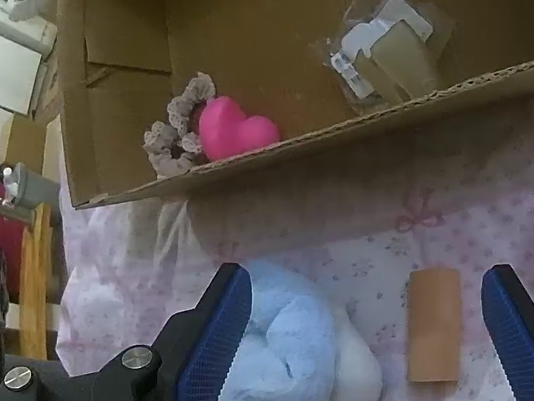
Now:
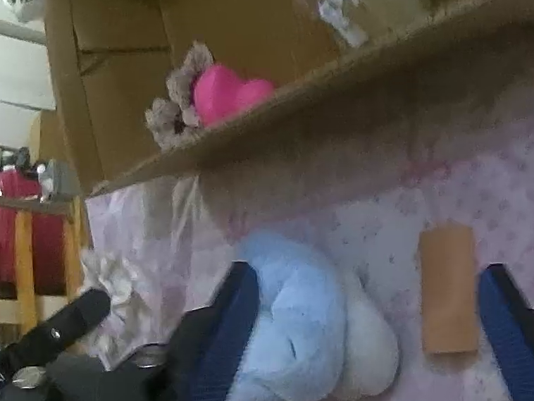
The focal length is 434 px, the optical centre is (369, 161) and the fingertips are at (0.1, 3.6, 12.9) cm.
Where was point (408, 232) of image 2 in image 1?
[397, 271]
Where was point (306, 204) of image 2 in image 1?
[300, 239]
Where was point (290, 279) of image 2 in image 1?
[288, 305]
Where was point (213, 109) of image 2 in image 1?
[217, 140]
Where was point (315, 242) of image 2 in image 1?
[307, 274]
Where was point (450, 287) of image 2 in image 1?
[436, 322]
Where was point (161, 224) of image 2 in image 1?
[145, 243]
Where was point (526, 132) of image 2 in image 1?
[513, 190]
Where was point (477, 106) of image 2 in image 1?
[471, 163]
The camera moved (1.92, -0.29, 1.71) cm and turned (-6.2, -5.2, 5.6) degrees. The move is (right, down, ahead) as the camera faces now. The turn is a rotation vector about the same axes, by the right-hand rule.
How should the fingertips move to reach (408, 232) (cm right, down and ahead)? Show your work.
In image 1: (397, 271)
Lens distortion: small
With the camera's turn undone = (397, 271) rotated by (6.2, 5.2, -5.6) degrees = (444, 218)
Shift in x = 444 - 408 = 36 px
Pixels from centre = 444 - 369 = 75 px
Depth = (focal length * move right - pixels from centre * move ahead) / shift = (434 * 1.92 - 75 * 1.71) / 36 = (833.28 - 128.25) / 36 = 705.03 / 36 = 19.6 cm
Right of the camera = (x - centre x) * depth / focal length = (408 - 369) * 19.6 / 434 = 1.8 cm
Down from the camera = (y - centre y) * depth / focal length = (232 - 161) * 19.6 / 434 = 3.2 cm
From the fingertips = (right, down, depth) - fingertips = (1.8, 3.2, 19.6) - (0.1, 3.6, 12.9) = (1.7, -0.4, 6.7) cm
Between the fingers? no
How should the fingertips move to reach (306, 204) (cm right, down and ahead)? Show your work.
In image 1: (300, 239)
Lens distortion: small
With the camera's turn undone = (300, 239) rotated by (6.2, 5.2, -5.6) degrees = (346, 195)
Shift in x = 346 - 306 = 40 px
Pixels from centre = 346 - 369 = -23 px
Depth = (focal length * move right - pixels from centre * move ahead) / shift = (434 * 1.92 - (-23) * 1.71) / 40 = (833.28 - (-39.33)) / 40 = 872.61 / 40 = 21.8 cm
Right of the camera = (x - centre x) * depth / focal length = (306 - 369) * 21.8 / 434 = -3.2 cm
Down from the camera = (y - centre y) * depth / focal length = (204 - 161) * 21.8 / 434 = 2.2 cm
From the fingertips = (right, down, depth) - fingertips = (-3.2, 2.2, 21.8) - (0.1, 3.6, 12.9) = (-3.3, -1.4, 8.9) cm
Between the fingers? no
